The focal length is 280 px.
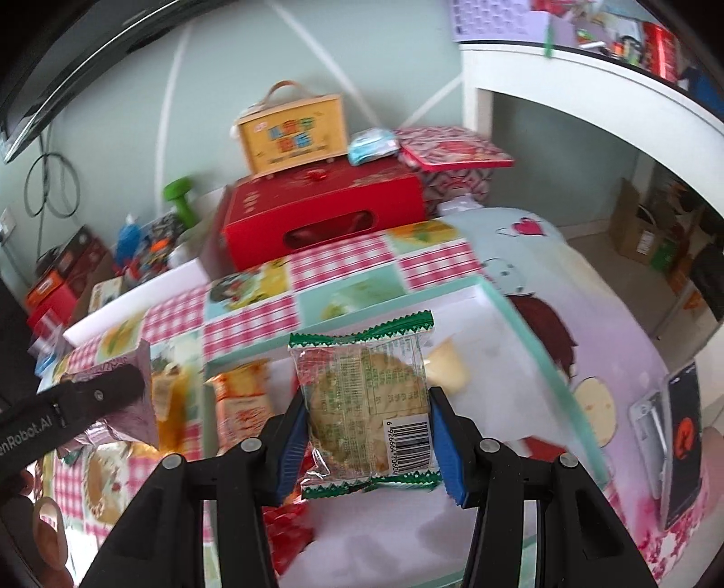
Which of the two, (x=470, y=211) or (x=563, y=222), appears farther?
(x=563, y=222)

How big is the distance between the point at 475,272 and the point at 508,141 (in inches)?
25.11

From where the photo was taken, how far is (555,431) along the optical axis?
0.585ft

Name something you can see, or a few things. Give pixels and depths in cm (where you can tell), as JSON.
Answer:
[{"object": "phone", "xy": [683, 448]}, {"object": "clear biscuit packet", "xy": [367, 407]}, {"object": "teal-rimmed tray", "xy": [539, 362], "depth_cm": 20.5}, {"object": "orange packet", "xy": [242, 407], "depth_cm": 20.3}]

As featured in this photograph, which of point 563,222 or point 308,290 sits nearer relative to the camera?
point 308,290

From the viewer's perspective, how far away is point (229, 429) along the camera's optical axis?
188mm

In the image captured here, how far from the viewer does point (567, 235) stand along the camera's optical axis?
1.00 metres

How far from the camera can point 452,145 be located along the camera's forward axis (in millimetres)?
442

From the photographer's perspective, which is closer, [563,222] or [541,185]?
[541,185]

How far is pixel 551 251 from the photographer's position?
0.31 m

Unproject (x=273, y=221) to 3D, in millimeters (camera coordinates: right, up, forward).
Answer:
(-146, 152, 401)

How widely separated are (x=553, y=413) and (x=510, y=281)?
158 millimetres

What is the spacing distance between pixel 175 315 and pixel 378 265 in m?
0.28

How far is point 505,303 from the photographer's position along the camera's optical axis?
0.24m

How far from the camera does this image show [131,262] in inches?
18.48

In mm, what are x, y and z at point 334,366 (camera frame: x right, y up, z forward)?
(-13, -19, 108)

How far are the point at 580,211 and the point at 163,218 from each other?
1.52m

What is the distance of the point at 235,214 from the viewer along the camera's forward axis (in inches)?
16.12
